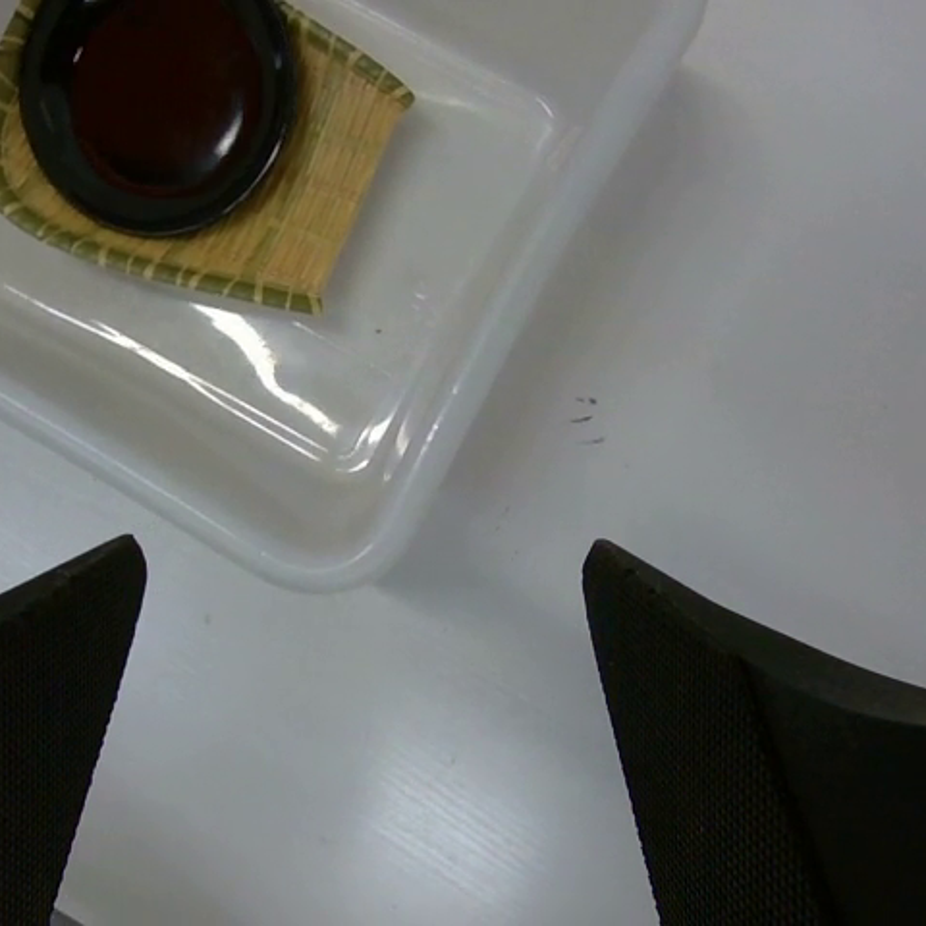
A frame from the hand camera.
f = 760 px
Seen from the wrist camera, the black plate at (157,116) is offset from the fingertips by 11.8 cm left.
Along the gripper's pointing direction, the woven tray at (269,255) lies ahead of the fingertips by 24.8 cm.
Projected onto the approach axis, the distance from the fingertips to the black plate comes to 30.3 cm.
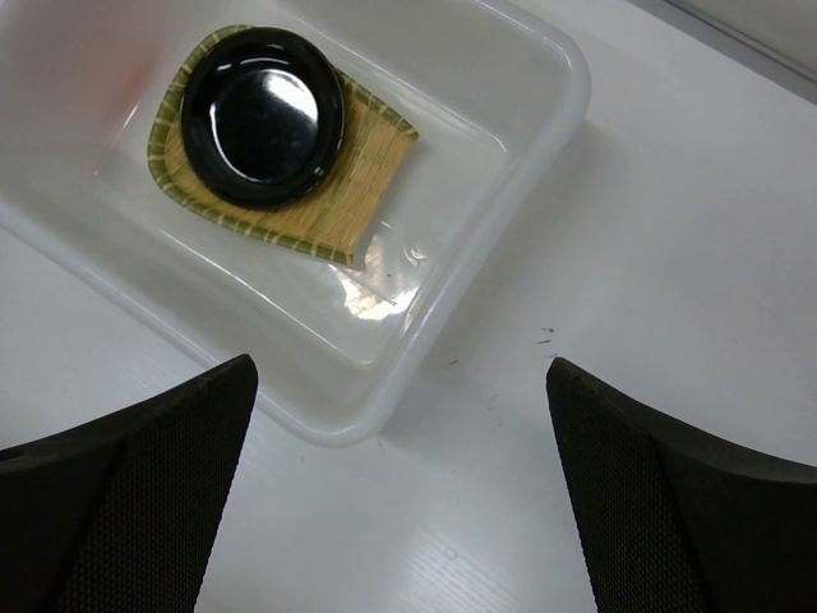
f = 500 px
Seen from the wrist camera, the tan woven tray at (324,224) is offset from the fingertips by 7.6 cm left.
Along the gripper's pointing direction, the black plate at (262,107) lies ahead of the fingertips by 31.5 cm.
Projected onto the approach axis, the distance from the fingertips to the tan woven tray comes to 24.0 cm.
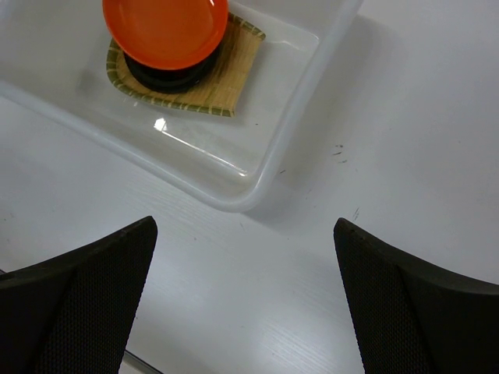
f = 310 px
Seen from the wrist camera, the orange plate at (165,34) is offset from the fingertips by 11.4 cm left.
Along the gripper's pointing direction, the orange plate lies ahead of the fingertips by 31.9 cm.
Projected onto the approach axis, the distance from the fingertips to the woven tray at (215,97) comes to 28.0 cm.
